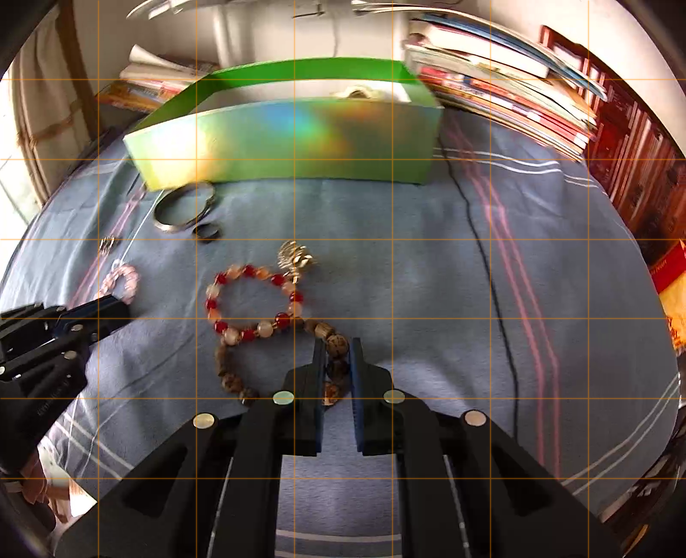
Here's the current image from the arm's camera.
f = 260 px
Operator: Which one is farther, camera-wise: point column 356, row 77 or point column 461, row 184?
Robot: Point column 356, row 77
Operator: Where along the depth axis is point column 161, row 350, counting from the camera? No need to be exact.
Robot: About 13 centimeters
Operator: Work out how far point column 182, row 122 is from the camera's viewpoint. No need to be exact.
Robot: About 16 centimeters
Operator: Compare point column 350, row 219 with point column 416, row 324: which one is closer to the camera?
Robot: Point column 416, row 324
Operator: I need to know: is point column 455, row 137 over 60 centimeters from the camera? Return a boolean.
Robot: False
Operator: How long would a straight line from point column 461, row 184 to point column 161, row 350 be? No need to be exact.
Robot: About 27 centimeters
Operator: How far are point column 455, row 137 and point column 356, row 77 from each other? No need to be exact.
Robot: About 16 centimeters
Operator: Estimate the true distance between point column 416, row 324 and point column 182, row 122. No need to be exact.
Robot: About 23 centimeters
